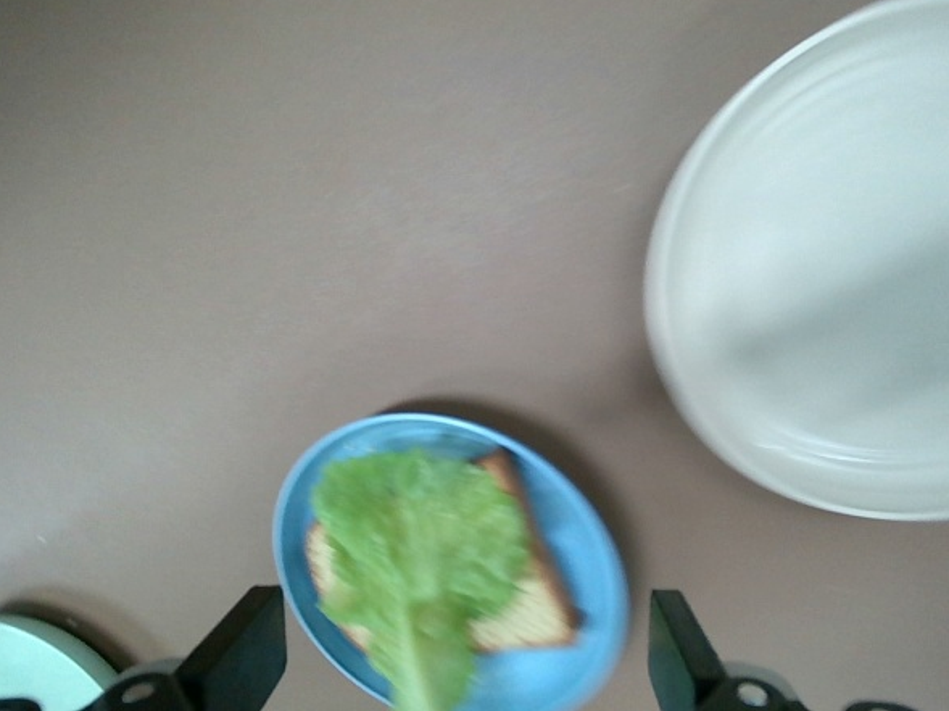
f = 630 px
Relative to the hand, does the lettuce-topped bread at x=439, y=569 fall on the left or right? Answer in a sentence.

With respect to the fingers, the lettuce-topped bread at x=439, y=569 is located on the left.

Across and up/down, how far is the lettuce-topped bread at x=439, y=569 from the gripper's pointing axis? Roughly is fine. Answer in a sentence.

The alignment correction needed for the lettuce-topped bread at x=439, y=569 in the gripper frame is 0.03 m to the left and 0.05 m down.

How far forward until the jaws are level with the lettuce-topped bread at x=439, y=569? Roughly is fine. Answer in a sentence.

The forward distance from the fingertips along the tool axis to the lettuce-topped bread at x=439, y=569 is 0.14 m.

